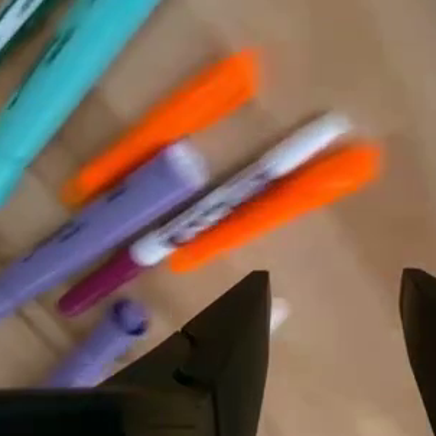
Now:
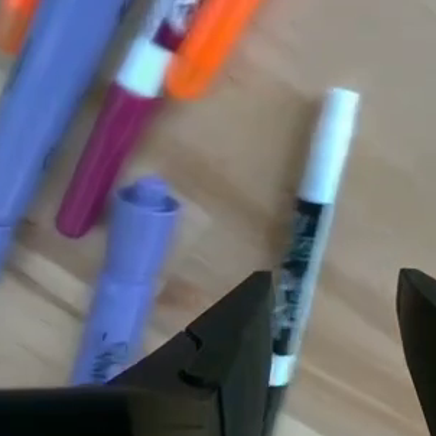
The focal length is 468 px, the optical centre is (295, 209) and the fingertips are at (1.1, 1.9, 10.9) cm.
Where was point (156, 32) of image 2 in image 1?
[169, 236]
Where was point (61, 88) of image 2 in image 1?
[94, 244]
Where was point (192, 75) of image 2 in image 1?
[185, 263]
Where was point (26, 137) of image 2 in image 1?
[60, 264]
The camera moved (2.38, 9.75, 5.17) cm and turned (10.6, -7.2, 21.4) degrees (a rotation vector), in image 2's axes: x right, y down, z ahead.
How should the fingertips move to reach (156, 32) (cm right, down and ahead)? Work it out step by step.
Match in image 1: (169, 236)
Lens distortion: small
Corrected for the turn = (169, 236) rotated by (-10.6, 7.2, -21.4) degrees = (261, 356)
Shift in y = 356 − 32 = 324 px
Pixels from centre = 356 − 209 = 147 px
Depth = (focal length × move down − pixels from centre × move ahead) / shift = (468 × 9.75 − 147 × 5.17) / 324 = (4563 − 759.99) / 324 = 3803.01 / 324 = 11.7 cm
Right of the camera = (x − centre x) × depth / focal length = (156 − 295) × 11.7 / 468 = -3.5 cm
Down from the camera = (y − centre y) × depth / focal length = (32 − 209) × 11.7 / 468 = -4.4 cm
Offset = (right, down, depth) − fingertips = (-3.5, -4.4, 11.7) − (1.1, 1.9, 10.9) = (-4.6, -6.3, 0.8) cm
Is that point where the fingertips would close? no
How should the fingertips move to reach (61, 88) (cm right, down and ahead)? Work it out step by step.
Match in image 1: (94, 244)
Lens distortion: small
Corrected for the turn = (94, 244) rotated by (-10.6, 7.2, -21.4) degrees = (194, 389)
Shift in y = 389 − 88 = 301 px
Pixels from centre = 389 − 209 = 180 px
Depth = (focal length × move down − pixels from centre × move ahead) / shift = (468 × 9.75 − 180 × 5.17) / 301 = (4563 − 930.6) / 301 = 3632.4 / 301 = 12.1 cm
Right of the camera = (x − centre x) × depth / focal length = (61 − 295) × 12.1 / 468 = -6.0 cm
Down from the camera = (y − centre y) × depth / focal length = (88 − 209) × 12.1 / 468 = -3.1 cm
Offset = (right, down, depth) − fingertips = (-6.0, -3.1, 12.1) − (1.1, 1.9, 10.9) = (-7.1, -5.0, 1.2) cm
Is that point where the fingertips would close? no
